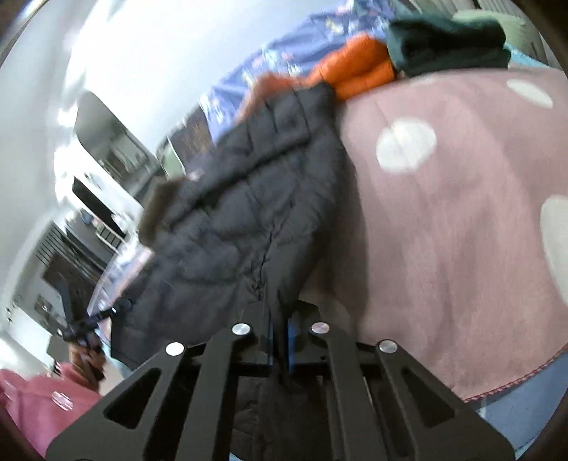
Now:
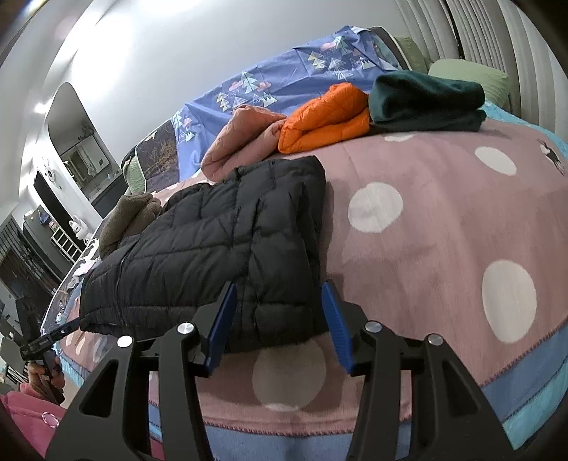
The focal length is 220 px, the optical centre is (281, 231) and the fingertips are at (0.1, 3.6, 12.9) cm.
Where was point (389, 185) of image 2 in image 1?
[418, 119]
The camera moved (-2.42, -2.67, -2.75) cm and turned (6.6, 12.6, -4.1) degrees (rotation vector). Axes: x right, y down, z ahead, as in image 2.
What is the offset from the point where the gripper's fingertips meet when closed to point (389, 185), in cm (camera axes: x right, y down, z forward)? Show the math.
In image 1: (418, 119)
Lens distortion: too large to triangulate
Depth ~ 23.4 cm
Right of the camera ~ 12.9 cm
Down from the camera ~ -5.5 cm
From the fingertips = (right, down, depth) - fingertips = (12.9, -5.5, 23.4) - (0.1, 3.6, 12.9) = (12.8, -9.1, 10.5) cm
If I closed now, would that point be between the fingertips? no
